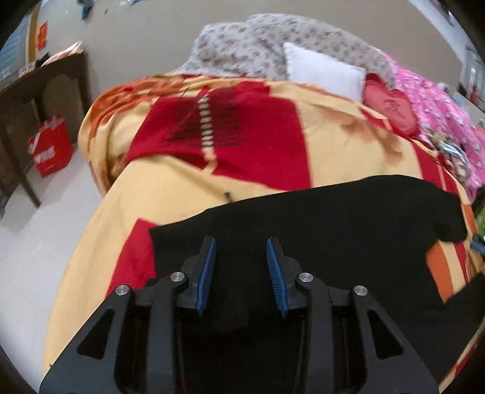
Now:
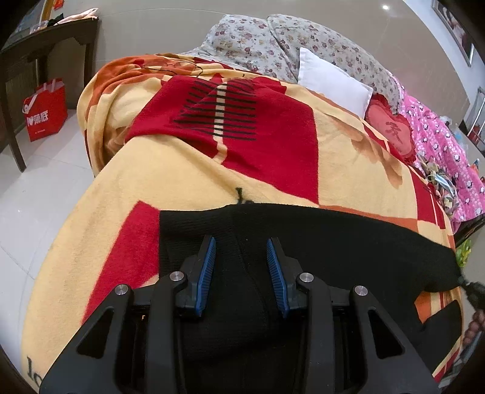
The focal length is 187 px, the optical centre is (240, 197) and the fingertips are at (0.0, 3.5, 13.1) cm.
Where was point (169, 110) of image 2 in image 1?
[158, 131]
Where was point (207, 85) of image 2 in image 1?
[189, 101]
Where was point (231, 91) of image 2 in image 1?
[213, 102]
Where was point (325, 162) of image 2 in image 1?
[314, 152]
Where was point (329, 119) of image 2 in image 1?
[314, 109]
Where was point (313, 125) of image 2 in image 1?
[296, 119]
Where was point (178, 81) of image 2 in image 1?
[162, 103]
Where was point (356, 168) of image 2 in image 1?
[349, 153]
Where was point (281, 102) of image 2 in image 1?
[261, 103]
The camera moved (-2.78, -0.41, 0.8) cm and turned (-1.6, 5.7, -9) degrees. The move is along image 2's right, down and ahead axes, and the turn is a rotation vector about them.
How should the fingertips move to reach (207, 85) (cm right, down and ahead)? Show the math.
Same point in image 1: (189, 101)
Lens distortion: noticeable, but triangulation still works here
With the camera's turn undone = (189, 101) rotated by (1.6, -5.7, 9) degrees = (185, 83)
Parallax in x = 185 − 207 = -22 px
Pixels from centre = 185 − 240 = -55 px
Depth = (focal length × move right − pixels from centre × move ahead) / parallax = (187 × (-2.78) − (-55) × 0.8) / (-22) = (-519.86 − (-44)) / (-22) = -475.86 / (-22) = 21.6 cm
Right of the camera ≈ -4.4 cm
Down from the camera ≈ -15.2 cm
From the fingertips = (right, down, depth) − fingertips = (-4.4, -15.2, 21.6) − (0.0, 3.5, 13.1) = (-4.4, -18.7, 8.5) cm
Would the fingertips close on that exact spot? no
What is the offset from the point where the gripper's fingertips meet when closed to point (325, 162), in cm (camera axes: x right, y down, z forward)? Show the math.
Same point in image 1: (314, 152)
Lens distortion: small
With the camera's turn undone = (314, 152) rotated by (1.6, -5.7, 9) degrees = (300, 159)
Parallax in x = 300 − 325 = -25 px
Pixels from centre = 300 − 240 = 60 px
Depth = (focal length × move right − pixels from centre × move ahead) / parallax = (187 × (-2.78) − 60 × 0.8) / (-25) = (-519.86 − 48) / (-25) = -567.86 / (-25) = 22.7 cm
Right of the camera ≈ 11.4 cm
Down from the camera ≈ -4.7 cm
From the fingertips = (right, down, depth) − fingertips = (11.4, -4.7, 22.7) − (0.0, 3.5, 13.1) = (11.4, -8.2, 9.6) cm
Would the fingertips close on that exact spot? no
